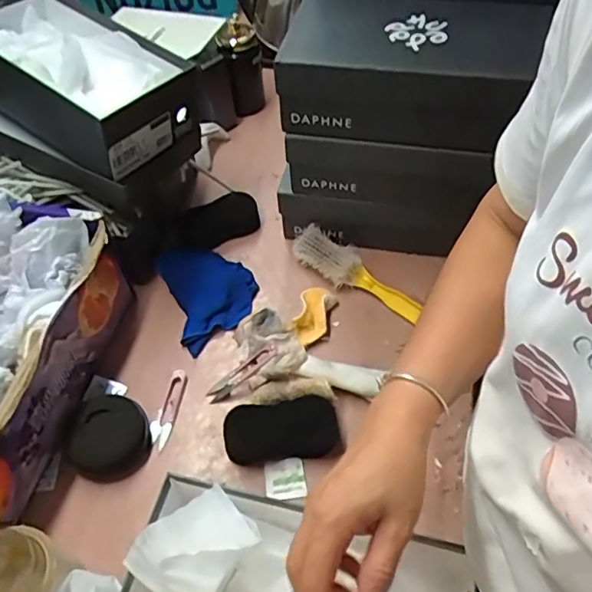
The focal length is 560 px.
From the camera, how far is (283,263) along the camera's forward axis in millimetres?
814

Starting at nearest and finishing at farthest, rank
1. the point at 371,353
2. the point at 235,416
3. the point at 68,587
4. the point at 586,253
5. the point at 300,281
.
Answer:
the point at 586,253
the point at 68,587
the point at 235,416
the point at 371,353
the point at 300,281

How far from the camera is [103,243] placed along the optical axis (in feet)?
2.182

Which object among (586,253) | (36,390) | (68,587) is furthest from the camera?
(36,390)

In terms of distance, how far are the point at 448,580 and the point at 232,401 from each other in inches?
11.83

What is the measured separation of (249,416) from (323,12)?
19.09 inches

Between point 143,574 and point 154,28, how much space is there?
2.917 feet

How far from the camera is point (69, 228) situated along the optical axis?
0.657 m

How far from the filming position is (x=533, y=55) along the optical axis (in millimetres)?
647

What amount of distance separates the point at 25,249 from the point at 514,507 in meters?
0.566

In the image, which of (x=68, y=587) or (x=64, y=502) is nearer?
(x=68, y=587)

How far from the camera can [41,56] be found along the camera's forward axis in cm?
67.2

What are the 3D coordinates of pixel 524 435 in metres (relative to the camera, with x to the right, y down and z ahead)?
(0.138, 0.085, 0.339)

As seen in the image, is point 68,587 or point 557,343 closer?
point 557,343

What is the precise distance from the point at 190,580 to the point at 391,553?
203mm

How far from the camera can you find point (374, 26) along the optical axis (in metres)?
0.647

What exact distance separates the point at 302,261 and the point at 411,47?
0.312m

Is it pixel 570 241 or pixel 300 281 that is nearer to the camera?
pixel 570 241

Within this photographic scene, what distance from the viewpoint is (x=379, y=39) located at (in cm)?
63.5

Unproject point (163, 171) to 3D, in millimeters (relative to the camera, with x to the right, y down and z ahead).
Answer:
(-174, -164, 735)

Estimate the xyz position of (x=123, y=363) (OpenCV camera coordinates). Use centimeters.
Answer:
(-22.6, 8.9, 73.4)

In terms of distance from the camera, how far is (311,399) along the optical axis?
642 millimetres

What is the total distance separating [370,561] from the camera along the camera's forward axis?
35.2cm
